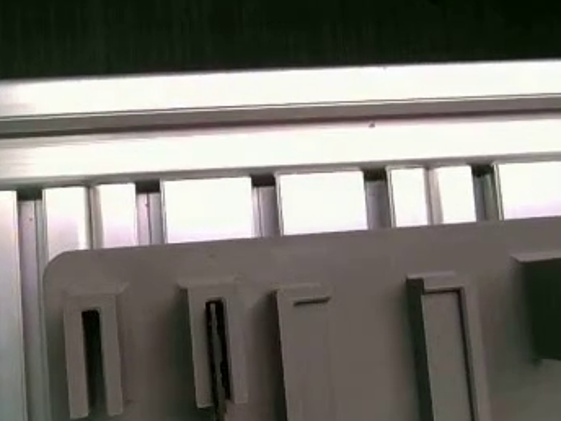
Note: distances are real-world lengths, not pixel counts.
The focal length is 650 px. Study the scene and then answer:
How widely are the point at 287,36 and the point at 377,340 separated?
0.931 m

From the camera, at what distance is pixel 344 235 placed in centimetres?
22.1

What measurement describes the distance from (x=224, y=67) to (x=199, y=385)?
921mm

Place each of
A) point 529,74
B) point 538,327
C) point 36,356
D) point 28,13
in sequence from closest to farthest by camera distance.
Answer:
1. point 36,356
2. point 538,327
3. point 529,74
4. point 28,13

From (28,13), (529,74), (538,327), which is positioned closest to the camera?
(538,327)

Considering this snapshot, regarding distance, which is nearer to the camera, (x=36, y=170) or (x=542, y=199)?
(x=36, y=170)

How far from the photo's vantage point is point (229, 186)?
0.222 meters

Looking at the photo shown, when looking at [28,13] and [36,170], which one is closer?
[36,170]

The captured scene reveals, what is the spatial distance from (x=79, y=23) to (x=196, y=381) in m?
0.952

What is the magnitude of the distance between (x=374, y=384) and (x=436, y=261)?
46 millimetres

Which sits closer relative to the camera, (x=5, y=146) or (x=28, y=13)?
(x=5, y=146)

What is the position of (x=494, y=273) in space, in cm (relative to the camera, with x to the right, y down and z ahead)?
(7.2, 2.2, 23.0)

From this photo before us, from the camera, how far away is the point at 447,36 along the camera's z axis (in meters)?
1.154

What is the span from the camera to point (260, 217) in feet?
0.740

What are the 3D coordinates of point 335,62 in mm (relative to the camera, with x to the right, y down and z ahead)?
(86, -241, 1101)

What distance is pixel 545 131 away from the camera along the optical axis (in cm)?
25.0

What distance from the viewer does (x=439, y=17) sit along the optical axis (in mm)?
1156

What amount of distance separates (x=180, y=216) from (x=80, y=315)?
52 millimetres

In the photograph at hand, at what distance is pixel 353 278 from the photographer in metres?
0.219

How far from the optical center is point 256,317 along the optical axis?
0.687 feet

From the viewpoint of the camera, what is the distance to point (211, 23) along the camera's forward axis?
1.065m

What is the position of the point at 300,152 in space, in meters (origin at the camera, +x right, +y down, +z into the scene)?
(0.006, -0.020, 0.229)

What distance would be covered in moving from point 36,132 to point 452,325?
15.1cm
